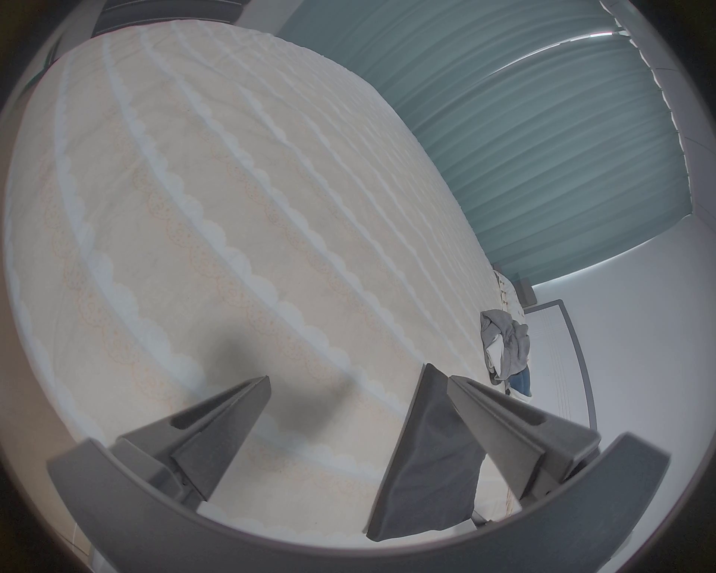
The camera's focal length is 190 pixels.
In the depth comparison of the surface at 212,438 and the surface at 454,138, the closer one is the surface at 212,438.
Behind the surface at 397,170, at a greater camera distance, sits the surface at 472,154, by 651 mm.
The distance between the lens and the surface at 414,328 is 262 mm.
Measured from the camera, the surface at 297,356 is 140 mm away.
